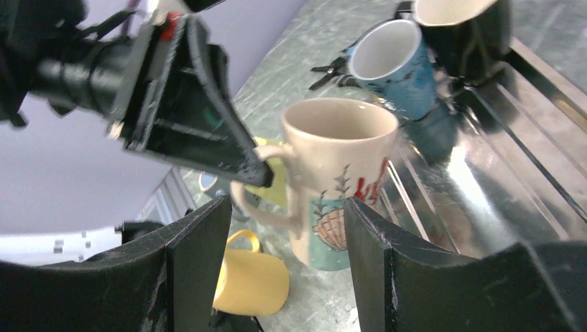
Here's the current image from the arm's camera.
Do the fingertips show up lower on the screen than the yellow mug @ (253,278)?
no

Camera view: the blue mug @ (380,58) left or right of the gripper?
right

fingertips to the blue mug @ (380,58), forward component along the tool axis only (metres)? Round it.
0.25

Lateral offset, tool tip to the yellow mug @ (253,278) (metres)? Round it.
left 0.05

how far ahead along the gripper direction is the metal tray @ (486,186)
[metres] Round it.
0.10

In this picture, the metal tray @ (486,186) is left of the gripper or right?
right

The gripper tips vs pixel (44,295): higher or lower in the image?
higher

